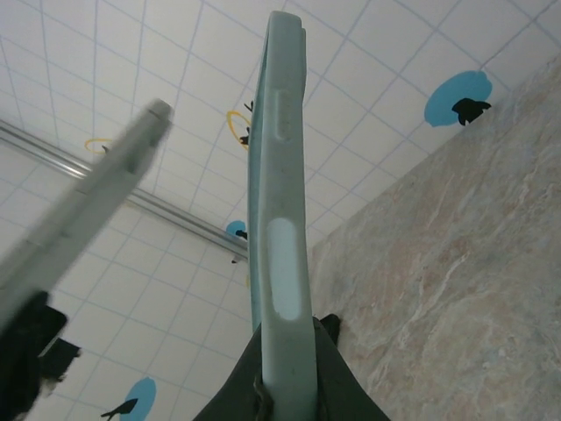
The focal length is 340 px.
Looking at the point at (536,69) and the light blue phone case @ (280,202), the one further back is the point at (536,69).
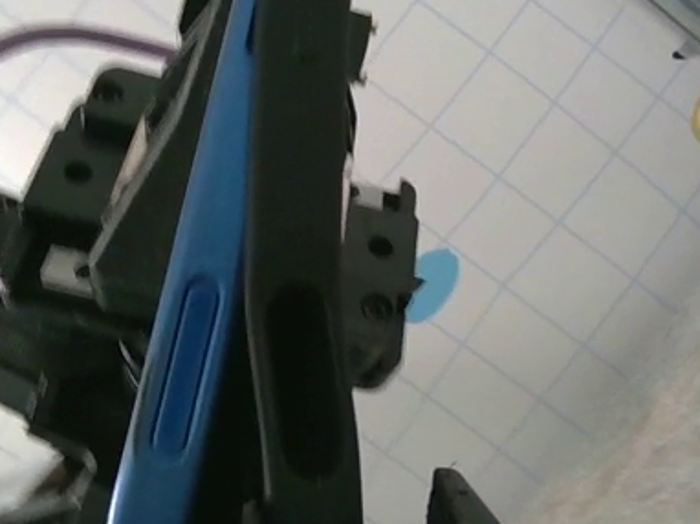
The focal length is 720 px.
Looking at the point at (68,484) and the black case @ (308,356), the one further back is the point at (68,484).
